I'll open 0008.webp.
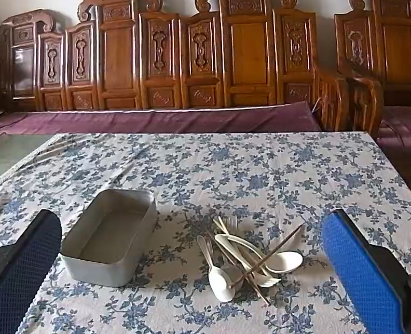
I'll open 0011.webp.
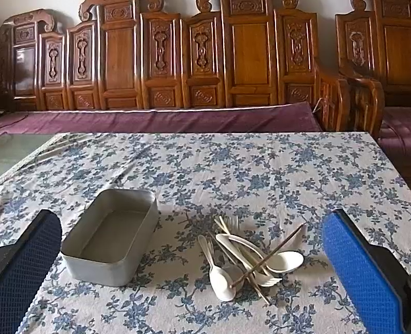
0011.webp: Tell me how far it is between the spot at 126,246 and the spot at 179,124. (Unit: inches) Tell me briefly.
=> Just about 35.9 in.
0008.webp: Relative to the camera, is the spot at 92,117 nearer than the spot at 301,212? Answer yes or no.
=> No.
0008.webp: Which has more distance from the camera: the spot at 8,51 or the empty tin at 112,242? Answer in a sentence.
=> It's the spot at 8,51.
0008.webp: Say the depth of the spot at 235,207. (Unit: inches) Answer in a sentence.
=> It's 25.8 in away.
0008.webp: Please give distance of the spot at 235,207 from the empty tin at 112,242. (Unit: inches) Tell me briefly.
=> About 10.0 in.
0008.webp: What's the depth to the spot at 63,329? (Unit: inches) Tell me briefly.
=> About 15.4 in.
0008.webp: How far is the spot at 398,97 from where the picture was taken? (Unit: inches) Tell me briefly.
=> Looks like 55.8 in.
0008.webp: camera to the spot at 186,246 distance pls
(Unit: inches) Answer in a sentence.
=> I'd estimate 22.0 in.
